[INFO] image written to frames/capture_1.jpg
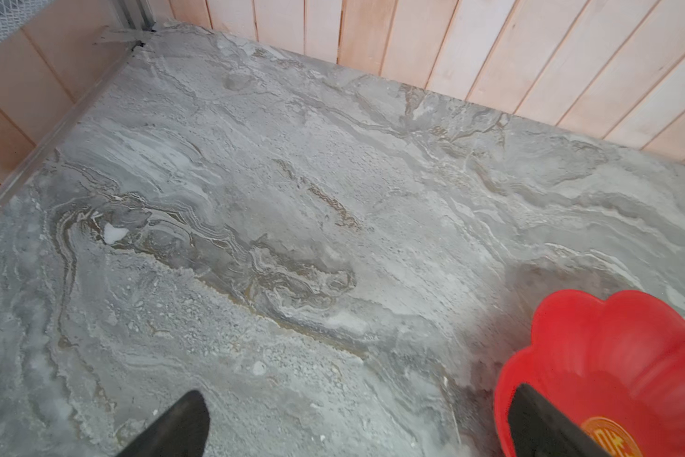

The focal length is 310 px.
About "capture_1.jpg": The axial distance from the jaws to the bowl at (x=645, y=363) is 14.0 cm.
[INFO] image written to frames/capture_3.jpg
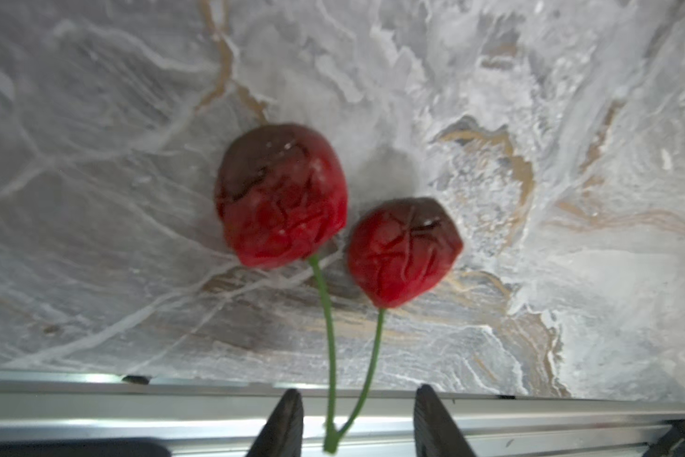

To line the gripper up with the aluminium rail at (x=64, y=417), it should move 9.3 cm left and 0.8 cm down.
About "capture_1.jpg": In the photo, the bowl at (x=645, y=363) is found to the right of the gripper.
